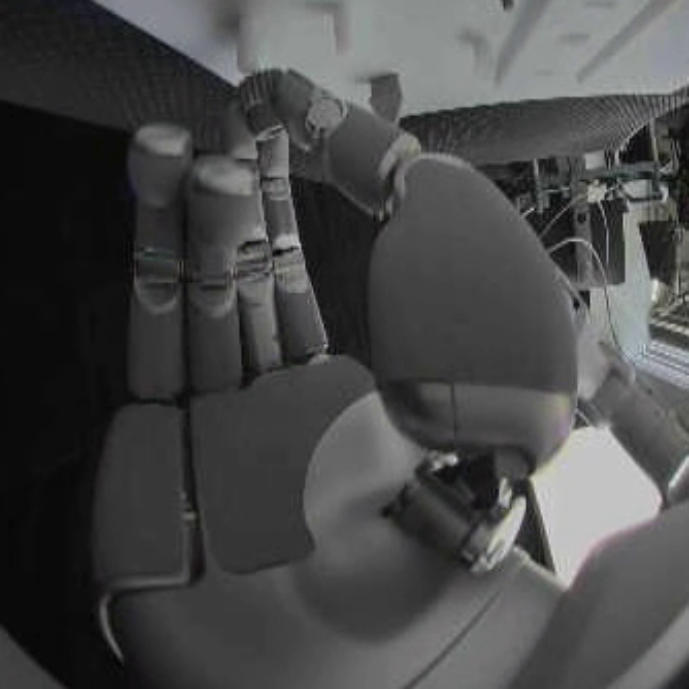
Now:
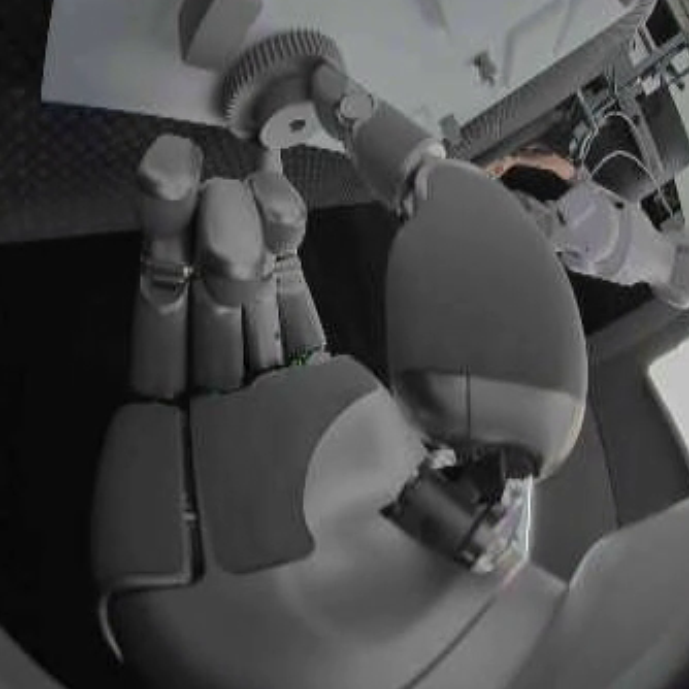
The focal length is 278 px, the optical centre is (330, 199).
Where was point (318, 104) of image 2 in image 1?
moved
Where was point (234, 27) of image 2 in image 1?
moved
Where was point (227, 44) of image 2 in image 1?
moved
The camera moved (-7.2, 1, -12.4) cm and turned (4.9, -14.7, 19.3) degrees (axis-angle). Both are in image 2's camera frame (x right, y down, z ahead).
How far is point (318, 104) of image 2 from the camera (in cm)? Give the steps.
Match in image 1: it moved, so can't triangulate
Depth by eye ≈ 10.9 cm
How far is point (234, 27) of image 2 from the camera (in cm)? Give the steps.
Match in image 1: it moved, so can't triangulate
Depth by eye ≈ 6.1 cm
